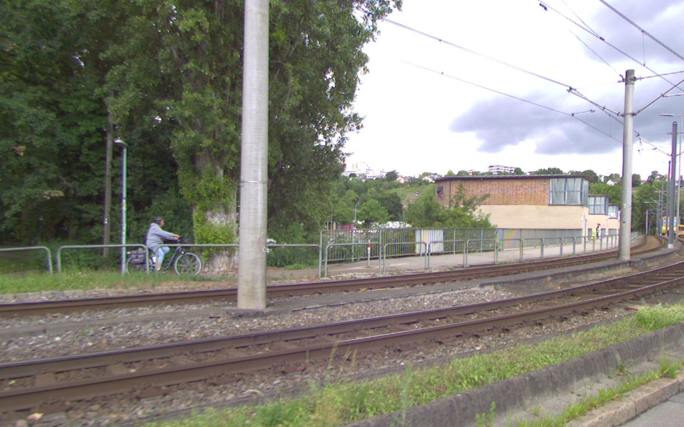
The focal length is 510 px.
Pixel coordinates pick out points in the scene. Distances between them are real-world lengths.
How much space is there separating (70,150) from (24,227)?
4.49 m

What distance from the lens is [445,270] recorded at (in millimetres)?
15292

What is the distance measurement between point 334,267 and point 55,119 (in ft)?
33.5

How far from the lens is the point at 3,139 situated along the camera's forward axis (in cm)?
1720

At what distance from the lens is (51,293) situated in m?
10.5

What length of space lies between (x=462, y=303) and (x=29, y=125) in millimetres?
14508

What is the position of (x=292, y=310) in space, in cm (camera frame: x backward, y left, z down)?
(-831, 78, 151)

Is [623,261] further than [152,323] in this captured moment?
Yes

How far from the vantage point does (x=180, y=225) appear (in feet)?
59.2

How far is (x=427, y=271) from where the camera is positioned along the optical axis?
48.4 ft

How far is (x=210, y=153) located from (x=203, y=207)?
5.21 ft

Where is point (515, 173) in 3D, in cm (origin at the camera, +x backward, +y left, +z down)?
(-4378, -1512, -332)

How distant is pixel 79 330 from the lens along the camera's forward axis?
667 centimetres

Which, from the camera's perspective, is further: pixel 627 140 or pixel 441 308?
pixel 627 140

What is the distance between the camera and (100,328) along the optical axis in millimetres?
6750

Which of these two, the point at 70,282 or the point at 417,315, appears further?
the point at 70,282

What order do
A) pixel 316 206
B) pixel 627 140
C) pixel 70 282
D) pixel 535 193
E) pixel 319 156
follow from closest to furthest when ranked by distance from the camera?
1. pixel 70 282
2. pixel 627 140
3. pixel 319 156
4. pixel 316 206
5. pixel 535 193

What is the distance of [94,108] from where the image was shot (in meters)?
18.5

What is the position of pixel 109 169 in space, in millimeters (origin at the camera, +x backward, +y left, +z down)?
(-18717, 8027, -1440)

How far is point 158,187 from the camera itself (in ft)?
65.9

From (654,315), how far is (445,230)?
16404mm

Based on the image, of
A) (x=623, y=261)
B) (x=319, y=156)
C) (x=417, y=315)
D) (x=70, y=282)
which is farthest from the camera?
(x=319, y=156)

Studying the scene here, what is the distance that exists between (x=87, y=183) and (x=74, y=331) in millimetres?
13700
